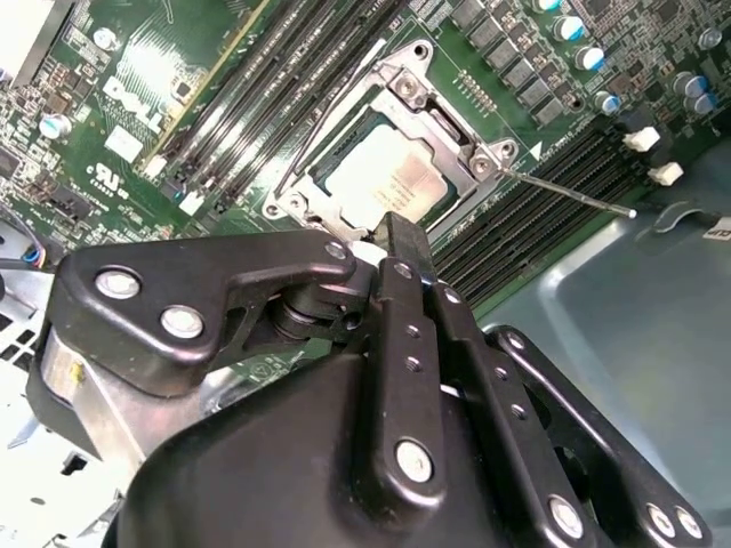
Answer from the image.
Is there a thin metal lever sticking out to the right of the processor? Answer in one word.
Yes
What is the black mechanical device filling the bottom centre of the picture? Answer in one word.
Gripper
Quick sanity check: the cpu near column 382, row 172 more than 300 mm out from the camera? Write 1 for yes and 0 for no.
0
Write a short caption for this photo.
Robot gripper over a computer motherboard
